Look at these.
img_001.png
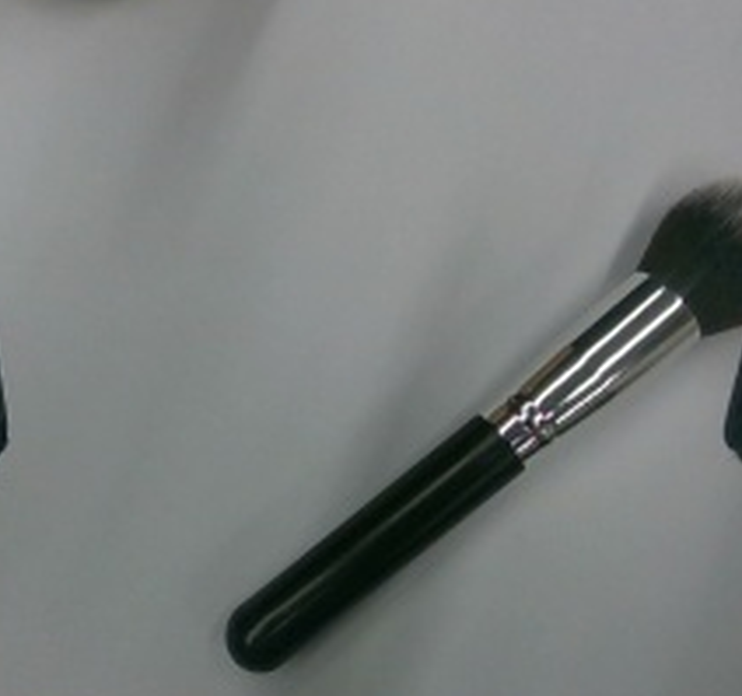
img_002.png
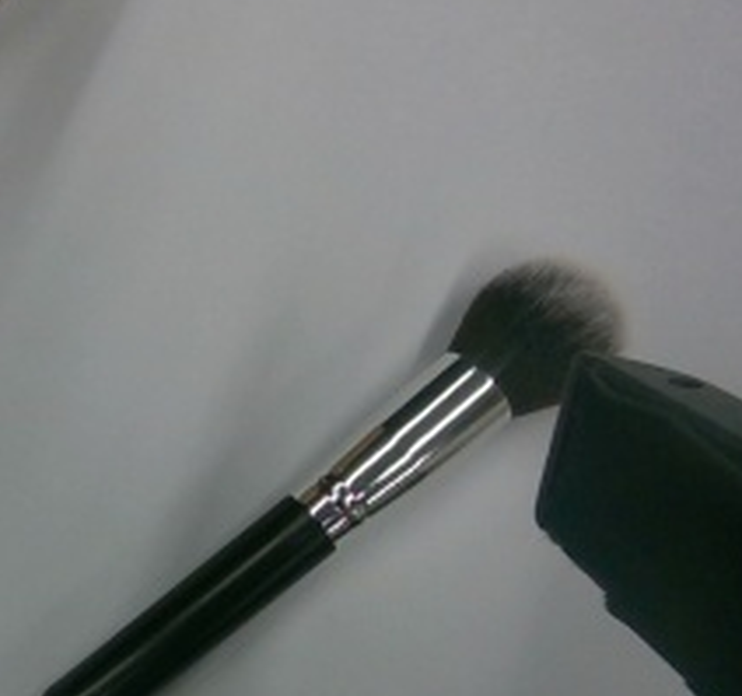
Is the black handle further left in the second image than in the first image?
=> yes
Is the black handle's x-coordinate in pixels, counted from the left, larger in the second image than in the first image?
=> no
